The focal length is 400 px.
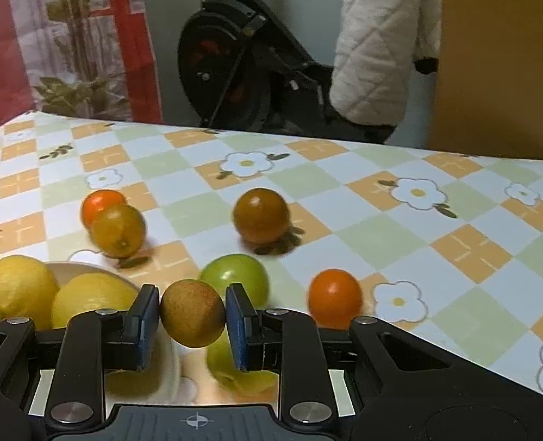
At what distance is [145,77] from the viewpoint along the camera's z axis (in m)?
1.125

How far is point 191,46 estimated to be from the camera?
1.338 meters

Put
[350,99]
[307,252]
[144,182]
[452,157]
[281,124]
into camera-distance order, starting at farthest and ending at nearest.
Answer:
[281,124], [350,99], [452,157], [144,182], [307,252]

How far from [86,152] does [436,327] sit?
43.3cm

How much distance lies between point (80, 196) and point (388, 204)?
30.4 centimetres

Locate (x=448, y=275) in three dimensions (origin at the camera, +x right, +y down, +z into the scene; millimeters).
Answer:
(135, 42, 286)

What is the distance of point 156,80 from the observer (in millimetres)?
1150

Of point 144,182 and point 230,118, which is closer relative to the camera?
point 144,182

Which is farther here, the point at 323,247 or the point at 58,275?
the point at 323,247

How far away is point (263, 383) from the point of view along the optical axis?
0.196m

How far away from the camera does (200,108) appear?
146.3cm

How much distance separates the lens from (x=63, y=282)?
259mm

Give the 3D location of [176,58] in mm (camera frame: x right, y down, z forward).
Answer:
(-345, -616, 1430)

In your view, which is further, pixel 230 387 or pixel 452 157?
pixel 452 157

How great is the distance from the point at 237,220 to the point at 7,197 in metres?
0.278

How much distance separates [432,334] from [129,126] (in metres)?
0.470

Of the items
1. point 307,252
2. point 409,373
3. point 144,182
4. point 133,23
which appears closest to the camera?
point 409,373

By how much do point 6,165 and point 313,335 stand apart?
0.510m

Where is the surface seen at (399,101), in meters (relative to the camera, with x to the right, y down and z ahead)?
(0.264, -0.231, 0.766)

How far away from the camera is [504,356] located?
0.733 feet

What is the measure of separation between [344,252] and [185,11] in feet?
4.837

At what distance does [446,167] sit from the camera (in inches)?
16.31

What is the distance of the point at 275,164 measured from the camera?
1.401ft
